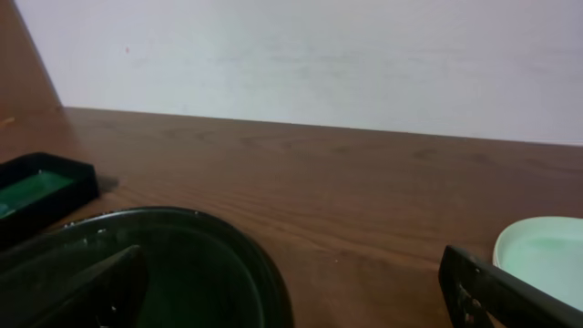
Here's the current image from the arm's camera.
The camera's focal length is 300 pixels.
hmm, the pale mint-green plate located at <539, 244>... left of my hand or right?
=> Right, no doubt.
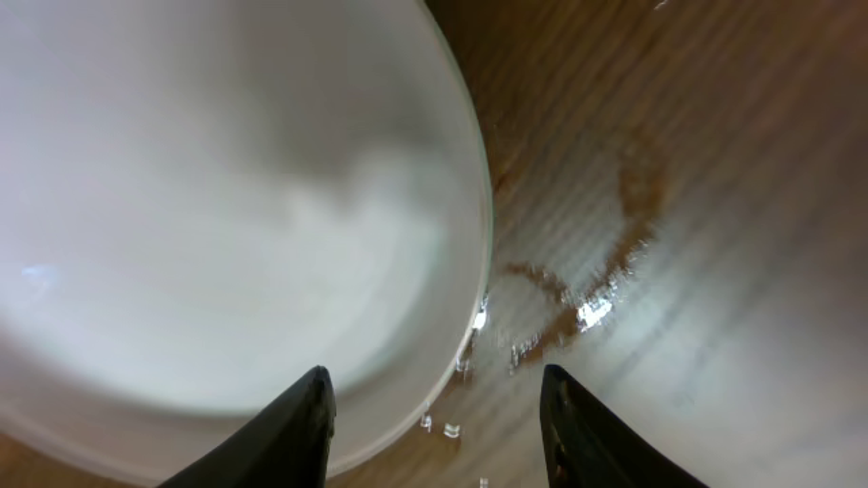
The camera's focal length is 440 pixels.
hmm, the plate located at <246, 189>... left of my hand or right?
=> Left, no doubt.
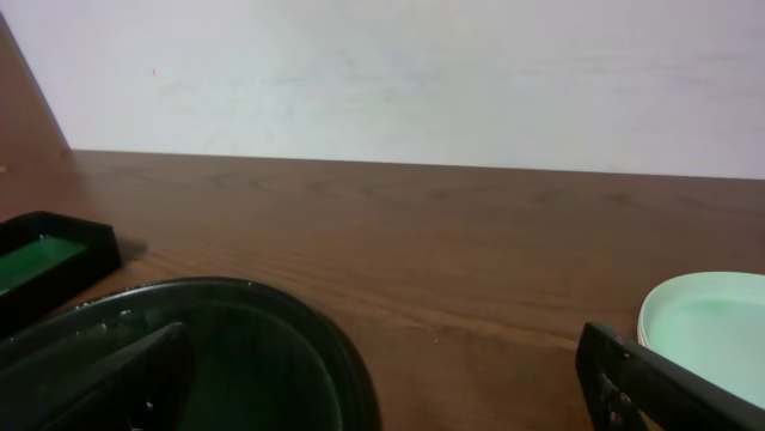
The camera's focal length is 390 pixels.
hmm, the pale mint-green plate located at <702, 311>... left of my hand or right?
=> Right, no doubt.
